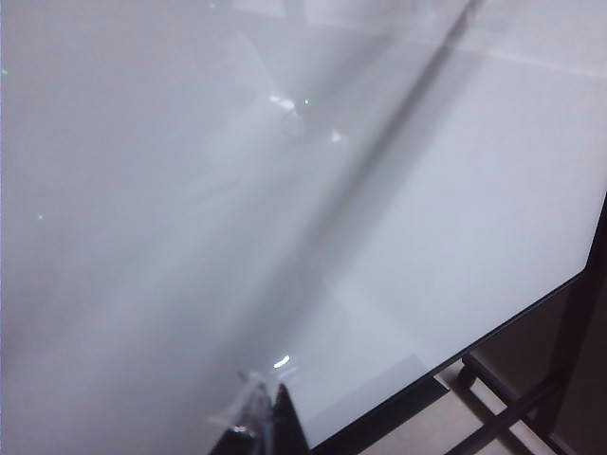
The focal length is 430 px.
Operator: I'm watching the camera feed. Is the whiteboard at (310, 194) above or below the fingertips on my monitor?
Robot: above
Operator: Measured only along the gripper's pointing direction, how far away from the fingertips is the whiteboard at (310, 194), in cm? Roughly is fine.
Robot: 25 cm
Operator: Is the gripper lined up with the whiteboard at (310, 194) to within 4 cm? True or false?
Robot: false
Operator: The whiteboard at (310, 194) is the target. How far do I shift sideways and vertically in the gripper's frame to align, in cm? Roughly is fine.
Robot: right by 1 cm; down by 6 cm
